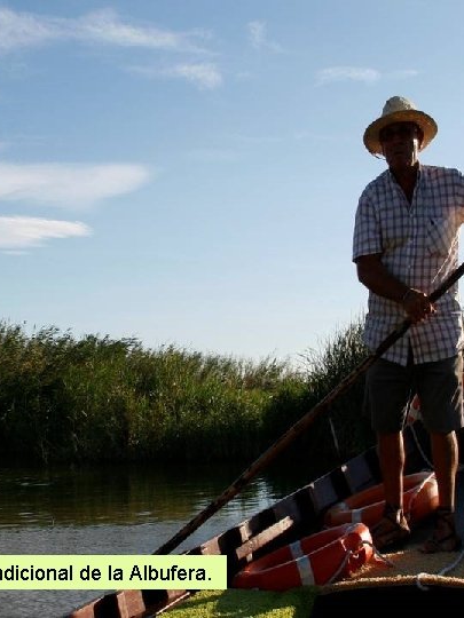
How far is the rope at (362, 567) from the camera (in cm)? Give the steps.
Edge pixels: (327, 583), (393, 565)
Real size ~ 27.6 cm
Size in pixels = sqrt((393 - 327)**2 + (583 - 565)**2) = 68 px
Focal length ~ 950 px
Distance = focal length * real size / size in pixels = 950 * 27.6 / 68 = 385.6 cm
